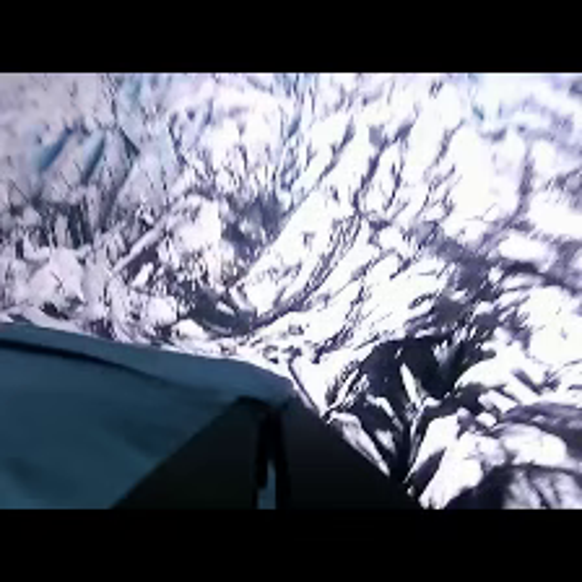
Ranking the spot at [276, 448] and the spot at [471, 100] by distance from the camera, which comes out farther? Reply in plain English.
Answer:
The spot at [471, 100] is further away.
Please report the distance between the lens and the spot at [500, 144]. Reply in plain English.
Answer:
That's 47.4 cm.
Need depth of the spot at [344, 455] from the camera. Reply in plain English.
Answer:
Estimated at 14.3 cm.
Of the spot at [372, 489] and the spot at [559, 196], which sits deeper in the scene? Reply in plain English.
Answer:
It's the spot at [559, 196].
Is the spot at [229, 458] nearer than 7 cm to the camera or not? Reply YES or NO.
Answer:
NO.
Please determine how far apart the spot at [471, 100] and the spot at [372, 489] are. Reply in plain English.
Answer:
Best guess: 45.1 cm.
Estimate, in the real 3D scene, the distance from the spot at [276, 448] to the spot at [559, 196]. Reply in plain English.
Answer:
Estimated: 37.5 cm.
